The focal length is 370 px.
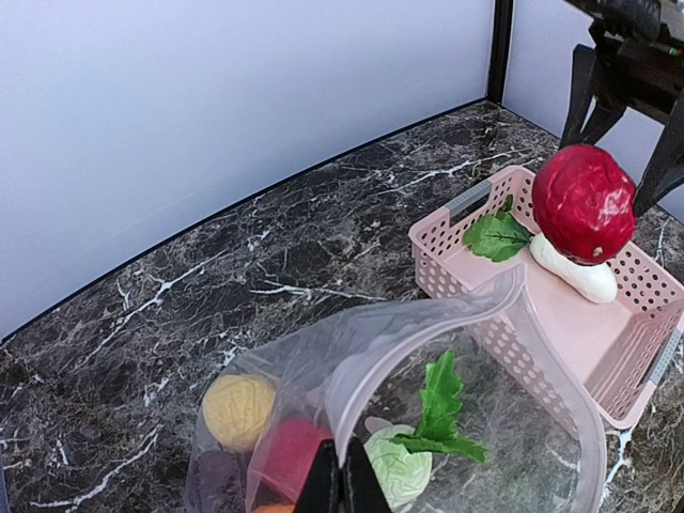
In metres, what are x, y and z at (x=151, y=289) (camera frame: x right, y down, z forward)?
(-0.260, 0.045, 0.481)

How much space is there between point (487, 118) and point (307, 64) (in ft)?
1.30

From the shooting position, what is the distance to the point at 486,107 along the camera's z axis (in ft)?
2.34

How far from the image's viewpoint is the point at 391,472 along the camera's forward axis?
19.4 centimetres

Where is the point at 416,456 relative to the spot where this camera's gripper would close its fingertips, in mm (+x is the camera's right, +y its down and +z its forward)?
(49, 68, 106)

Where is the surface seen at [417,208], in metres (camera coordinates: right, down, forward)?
(0.123, -0.071, 0.522)

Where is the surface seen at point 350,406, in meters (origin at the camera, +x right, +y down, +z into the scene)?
(0.004, 0.038, 0.089)

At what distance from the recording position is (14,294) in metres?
0.45

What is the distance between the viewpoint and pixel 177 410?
36.0 cm

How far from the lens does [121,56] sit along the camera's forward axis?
0.36m

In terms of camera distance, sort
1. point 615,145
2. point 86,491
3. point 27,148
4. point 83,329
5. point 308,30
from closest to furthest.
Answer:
point 86,491, point 27,148, point 83,329, point 308,30, point 615,145

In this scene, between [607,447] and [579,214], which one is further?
[607,447]

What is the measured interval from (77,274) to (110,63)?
338 millimetres

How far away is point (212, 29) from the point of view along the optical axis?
40.8 centimetres

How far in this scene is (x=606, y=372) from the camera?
0.32m

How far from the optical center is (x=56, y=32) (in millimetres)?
295

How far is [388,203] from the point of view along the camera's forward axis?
535mm

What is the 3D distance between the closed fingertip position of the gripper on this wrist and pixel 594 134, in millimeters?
243

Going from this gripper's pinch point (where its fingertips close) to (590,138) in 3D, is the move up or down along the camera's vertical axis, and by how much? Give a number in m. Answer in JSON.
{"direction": "up", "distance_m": 0.134}

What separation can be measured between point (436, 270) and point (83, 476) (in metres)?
0.47

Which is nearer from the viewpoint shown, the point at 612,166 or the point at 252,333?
the point at 612,166

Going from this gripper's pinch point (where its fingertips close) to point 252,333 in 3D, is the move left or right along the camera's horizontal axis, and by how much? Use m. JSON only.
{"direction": "left", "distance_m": 0.096}

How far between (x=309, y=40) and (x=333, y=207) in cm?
26.5

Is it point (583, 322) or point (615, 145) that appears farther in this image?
point (615, 145)

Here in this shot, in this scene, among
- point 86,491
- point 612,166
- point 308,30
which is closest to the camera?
point 612,166

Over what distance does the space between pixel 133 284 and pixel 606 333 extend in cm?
64.1

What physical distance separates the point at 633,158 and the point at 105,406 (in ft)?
3.16
